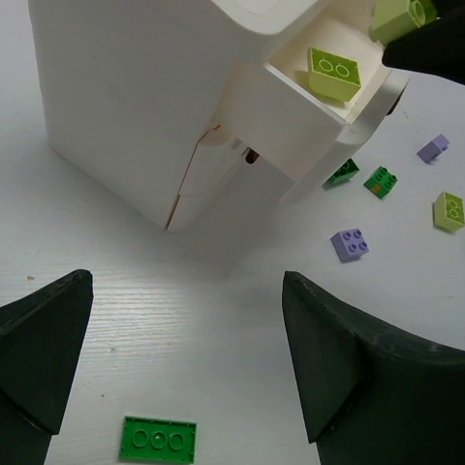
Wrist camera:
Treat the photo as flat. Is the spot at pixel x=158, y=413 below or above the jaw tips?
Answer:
below
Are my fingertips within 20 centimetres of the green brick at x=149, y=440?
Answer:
nope
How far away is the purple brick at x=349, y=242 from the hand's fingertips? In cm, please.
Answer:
36.1 centimetres
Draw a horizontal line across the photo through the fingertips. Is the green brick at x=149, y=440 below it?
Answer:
yep
